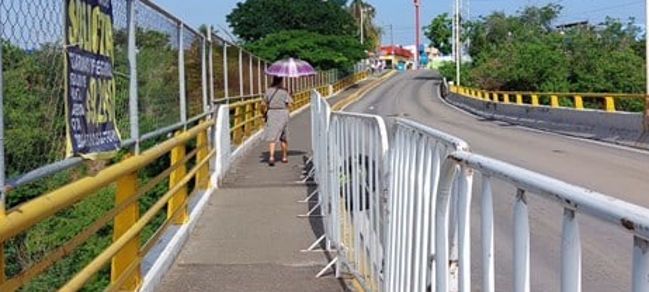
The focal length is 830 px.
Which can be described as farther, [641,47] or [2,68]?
[641,47]

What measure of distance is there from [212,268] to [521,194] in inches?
204

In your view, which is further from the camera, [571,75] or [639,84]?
[571,75]

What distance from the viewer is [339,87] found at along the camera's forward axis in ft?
247

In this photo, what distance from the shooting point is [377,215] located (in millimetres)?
5211

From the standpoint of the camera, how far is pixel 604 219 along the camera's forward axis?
5.92 ft

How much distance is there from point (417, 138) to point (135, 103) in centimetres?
251

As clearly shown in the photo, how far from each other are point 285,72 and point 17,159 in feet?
50.7

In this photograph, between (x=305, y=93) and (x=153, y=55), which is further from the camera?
(x=305, y=93)

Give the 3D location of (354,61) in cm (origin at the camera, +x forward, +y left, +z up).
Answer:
(7965, -289, 815)

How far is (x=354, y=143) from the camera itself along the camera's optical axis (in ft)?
20.2

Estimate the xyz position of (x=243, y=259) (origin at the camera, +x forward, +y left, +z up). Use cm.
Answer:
(763, 74, -104)

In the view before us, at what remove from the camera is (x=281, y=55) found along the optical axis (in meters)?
69.7

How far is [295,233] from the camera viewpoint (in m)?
8.83

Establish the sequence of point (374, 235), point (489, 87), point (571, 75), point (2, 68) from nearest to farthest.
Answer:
1. point (2, 68)
2. point (374, 235)
3. point (571, 75)
4. point (489, 87)

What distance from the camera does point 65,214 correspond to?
13.5 m

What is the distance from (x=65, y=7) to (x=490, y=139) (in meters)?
18.0

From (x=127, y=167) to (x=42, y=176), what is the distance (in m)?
1.53

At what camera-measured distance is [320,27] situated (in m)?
77.7

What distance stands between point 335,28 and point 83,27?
75.1 m

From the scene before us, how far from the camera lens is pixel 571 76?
47296mm

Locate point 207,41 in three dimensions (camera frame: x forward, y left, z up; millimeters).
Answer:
(11158, 1584, 1413)

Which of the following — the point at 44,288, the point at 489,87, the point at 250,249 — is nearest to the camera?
the point at 250,249
